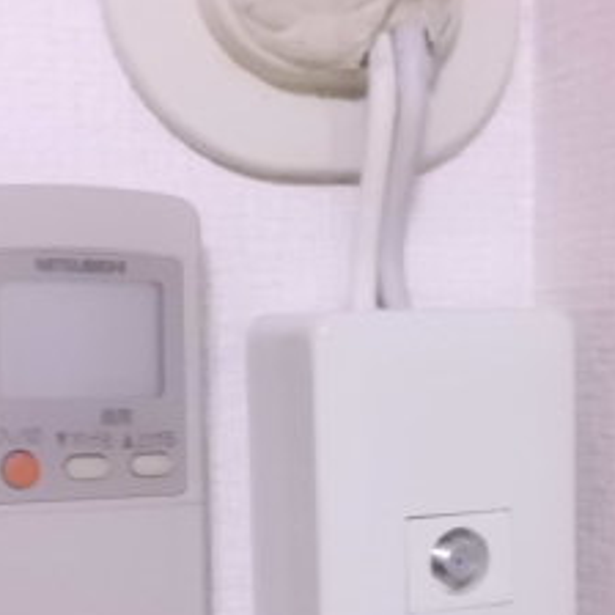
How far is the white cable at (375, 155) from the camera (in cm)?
33.9
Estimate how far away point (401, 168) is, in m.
0.338
